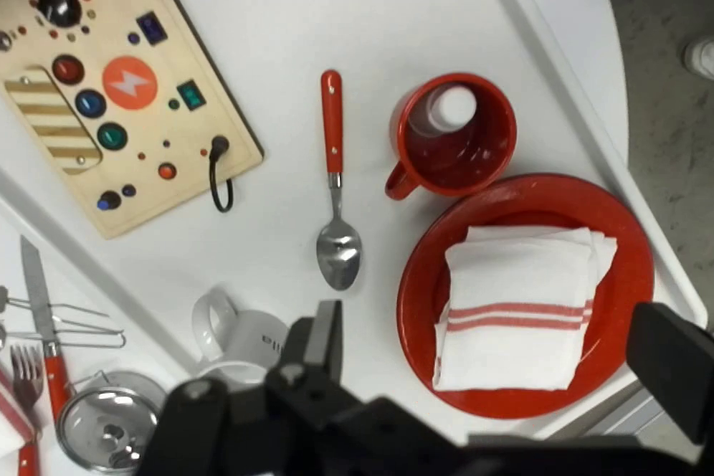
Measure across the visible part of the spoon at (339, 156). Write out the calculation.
True span: about 19.1 cm
Edge pixels: (339, 74), (339, 291)
Apparent span = 291 - 74 = 217 px
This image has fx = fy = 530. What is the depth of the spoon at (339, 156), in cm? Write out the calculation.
Depth = focal length * true span / apparent span = 530 * 19.1 / 217 = 46.6 cm
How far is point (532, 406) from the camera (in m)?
0.56
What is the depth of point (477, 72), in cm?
46.1
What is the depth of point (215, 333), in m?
0.48
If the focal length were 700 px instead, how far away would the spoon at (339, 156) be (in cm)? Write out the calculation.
Depth = focal length * true span / apparent span = 700 * 19.1 / 217 = 61.6 cm
